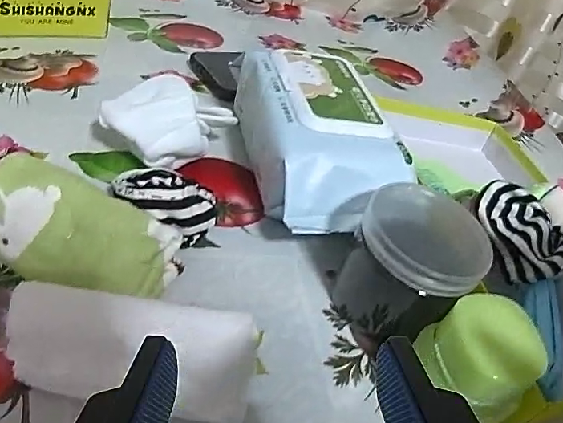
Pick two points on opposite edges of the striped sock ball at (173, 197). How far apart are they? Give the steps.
Actual span ≈ 2.6 cm
Edges: (157, 220), (187, 179)
Span in the image = √((187 − 157)² + (220 − 179)²) = 51 px
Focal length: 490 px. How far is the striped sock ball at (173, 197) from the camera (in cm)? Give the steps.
Distance = focal length × actual span ÷ span in the image = 490 × 2.6 ÷ 51 = 25.0 cm
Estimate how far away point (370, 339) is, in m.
0.25
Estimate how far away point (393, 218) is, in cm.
23.5
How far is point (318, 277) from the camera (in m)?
0.28
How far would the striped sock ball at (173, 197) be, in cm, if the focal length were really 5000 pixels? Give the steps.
Distance = focal length × actual span ÷ span in the image = 5000 × 2.6 ÷ 51 = 254.9 cm
